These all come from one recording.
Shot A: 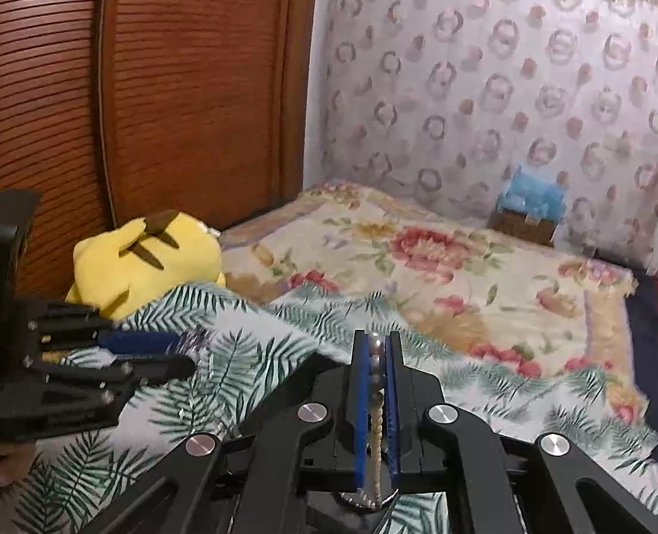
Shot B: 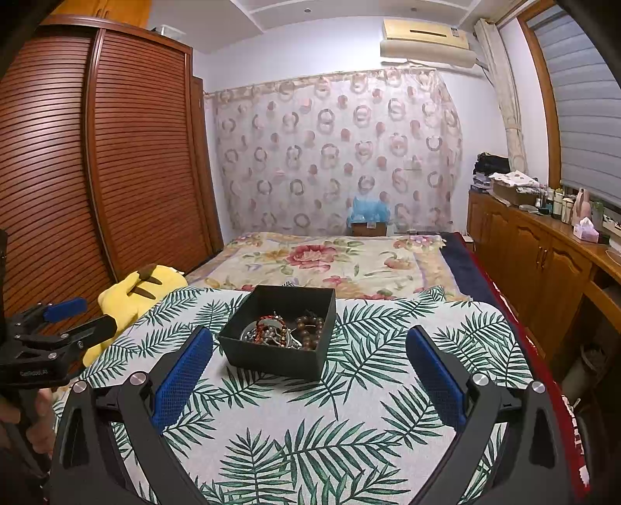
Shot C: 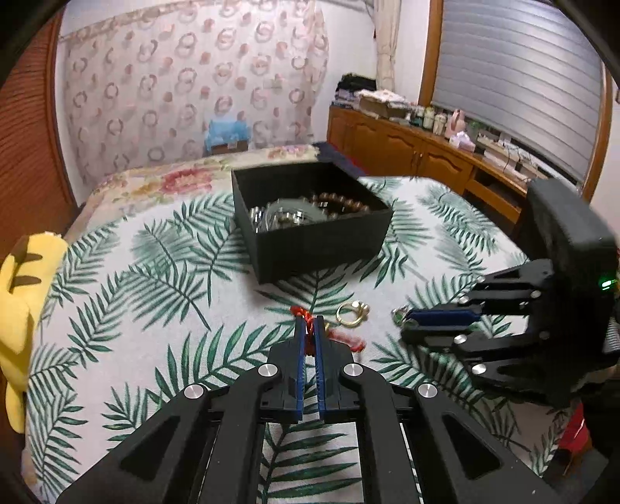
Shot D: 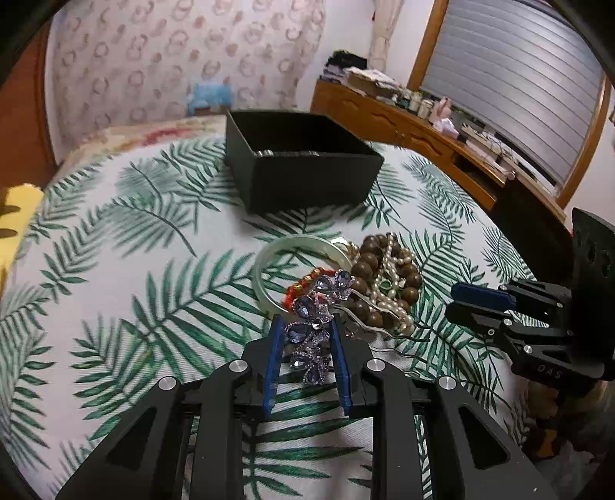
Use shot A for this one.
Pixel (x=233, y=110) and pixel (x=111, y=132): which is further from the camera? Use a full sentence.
In terms of distance to the camera, between pixel (x=233, y=110) and pixel (x=111, y=132) the larger belongs to pixel (x=233, y=110).

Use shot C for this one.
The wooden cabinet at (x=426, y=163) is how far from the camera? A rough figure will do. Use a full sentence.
The wooden cabinet at (x=426, y=163) lies at roughly 126 cm from the camera.

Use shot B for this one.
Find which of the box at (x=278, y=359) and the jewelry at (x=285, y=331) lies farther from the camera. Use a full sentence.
Of the box at (x=278, y=359) and the jewelry at (x=285, y=331), the more remote from the camera is the jewelry.

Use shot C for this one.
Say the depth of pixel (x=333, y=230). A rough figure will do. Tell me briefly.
Pixel (x=333, y=230) appears at a camera distance of 19 cm.

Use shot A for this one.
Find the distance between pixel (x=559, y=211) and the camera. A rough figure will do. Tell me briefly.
Pixel (x=559, y=211) sits 161 cm from the camera.

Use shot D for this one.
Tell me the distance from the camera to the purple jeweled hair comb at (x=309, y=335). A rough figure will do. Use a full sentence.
The purple jeweled hair comb at (x=309, y=335) appears at a camera distance of 12 cm.

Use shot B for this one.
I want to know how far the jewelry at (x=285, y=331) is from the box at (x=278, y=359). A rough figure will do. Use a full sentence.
In the real scene, the jewelry at (x=285, y=331) and the box at (x=278, y=359) are separated by 5 cm, point to point.

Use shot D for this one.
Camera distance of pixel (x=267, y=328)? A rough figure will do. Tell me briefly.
Pixel (x=267, y=328) has a depth from the camera of 14 cm.

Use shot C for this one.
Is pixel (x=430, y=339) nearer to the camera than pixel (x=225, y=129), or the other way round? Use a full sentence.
The nearer to the camera, of pixel (x=225, y=129) and pixel (x=430, y=339), is pixel (x=430, y=339).

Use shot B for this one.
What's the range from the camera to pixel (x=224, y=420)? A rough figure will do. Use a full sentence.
Seen from the camera, pixel (x=224, y=420) lies at a depth of 22 cm.

